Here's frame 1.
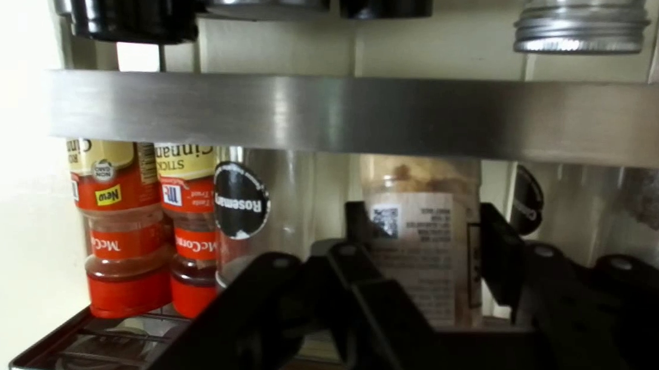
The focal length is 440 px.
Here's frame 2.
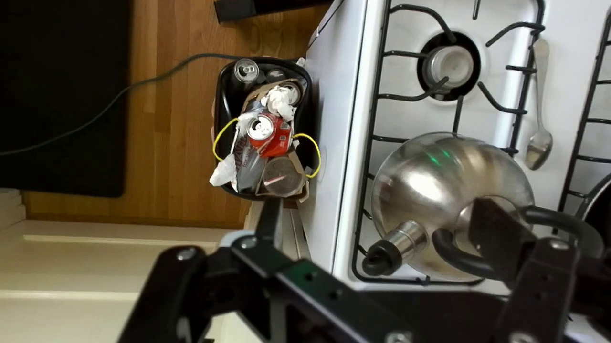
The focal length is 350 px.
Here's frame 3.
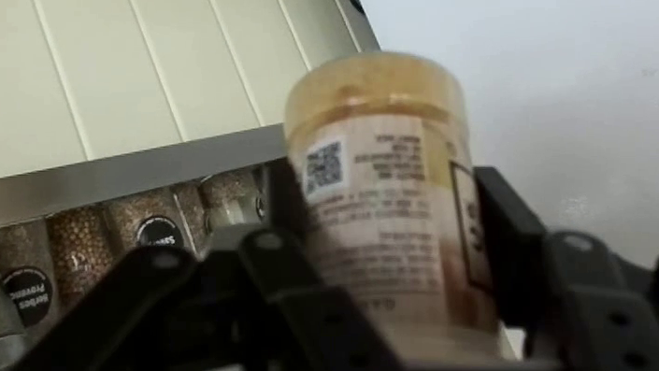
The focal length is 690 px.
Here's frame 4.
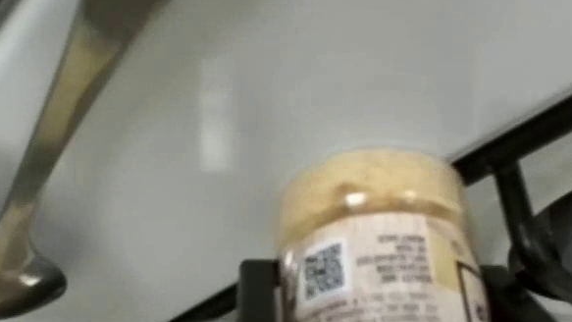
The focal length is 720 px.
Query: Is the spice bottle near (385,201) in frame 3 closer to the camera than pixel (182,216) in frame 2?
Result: Yes.
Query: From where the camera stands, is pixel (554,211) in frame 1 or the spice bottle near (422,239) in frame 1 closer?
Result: The spice bottle near (422,239) in frame 1.
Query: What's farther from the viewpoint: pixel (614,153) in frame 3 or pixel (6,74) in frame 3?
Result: Pixel (614,153) in frame 3.
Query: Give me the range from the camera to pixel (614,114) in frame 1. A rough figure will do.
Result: Roughly 0.13 metres.
